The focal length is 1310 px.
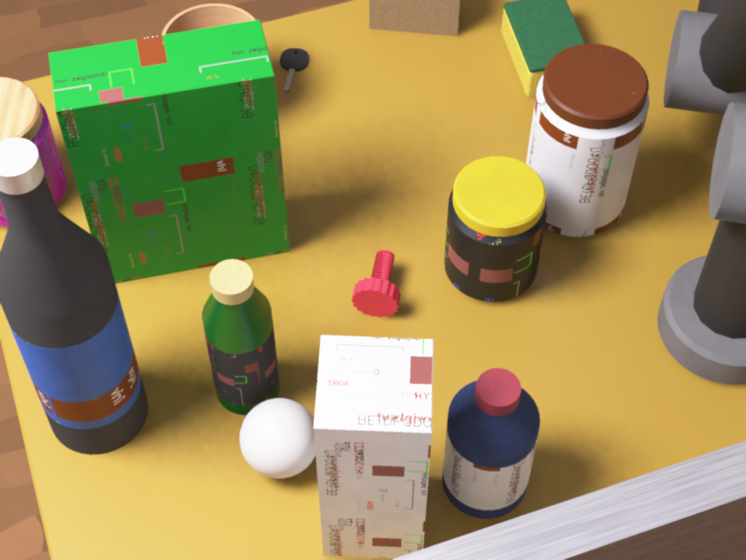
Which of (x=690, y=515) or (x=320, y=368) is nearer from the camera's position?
(x=690, y=515)

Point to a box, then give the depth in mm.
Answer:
[373, 444], 808 mm

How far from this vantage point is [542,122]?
1033 mm

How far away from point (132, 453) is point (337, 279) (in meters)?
0.22

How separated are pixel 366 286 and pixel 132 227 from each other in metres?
0.19

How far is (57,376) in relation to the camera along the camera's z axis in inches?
35.62

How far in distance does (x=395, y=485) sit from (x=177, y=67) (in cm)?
33.7

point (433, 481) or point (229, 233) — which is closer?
point (433, 481)

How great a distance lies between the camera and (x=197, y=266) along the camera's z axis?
1.09 m

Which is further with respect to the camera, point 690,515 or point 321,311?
point 321,311

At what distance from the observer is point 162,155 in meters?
0.98

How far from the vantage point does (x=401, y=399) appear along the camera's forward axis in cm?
80.6

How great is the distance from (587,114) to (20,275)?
0.44 metres

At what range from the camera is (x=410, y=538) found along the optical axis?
0.92m

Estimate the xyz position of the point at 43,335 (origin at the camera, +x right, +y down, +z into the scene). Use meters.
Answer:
(-0.217, 0.036, 0.862)

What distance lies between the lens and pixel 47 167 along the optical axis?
1093 mm

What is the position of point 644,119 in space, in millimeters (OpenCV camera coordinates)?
(212, -125, 1023)

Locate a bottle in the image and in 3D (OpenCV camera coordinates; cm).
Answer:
(240, 339), at (-9.4, 4.2, 93.1)

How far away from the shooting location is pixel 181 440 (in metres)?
1.00
